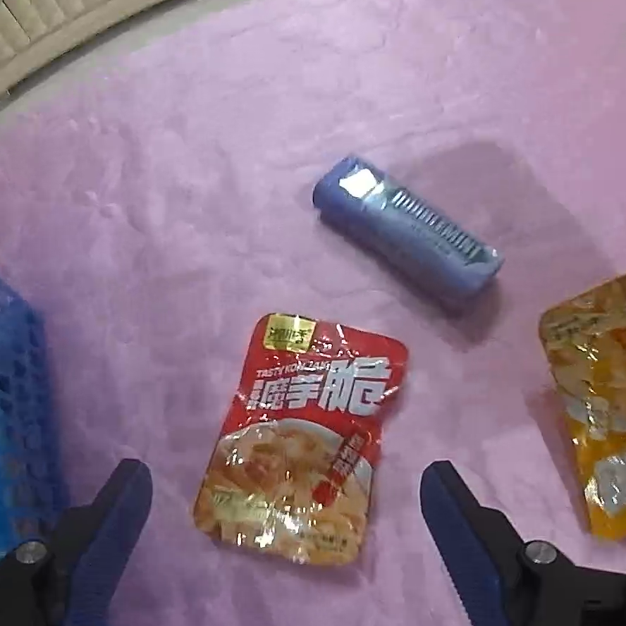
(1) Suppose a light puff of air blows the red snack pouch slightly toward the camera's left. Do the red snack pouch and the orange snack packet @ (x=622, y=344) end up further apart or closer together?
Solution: Further apart.
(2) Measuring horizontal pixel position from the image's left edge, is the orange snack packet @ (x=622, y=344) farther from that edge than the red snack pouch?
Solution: Yes.
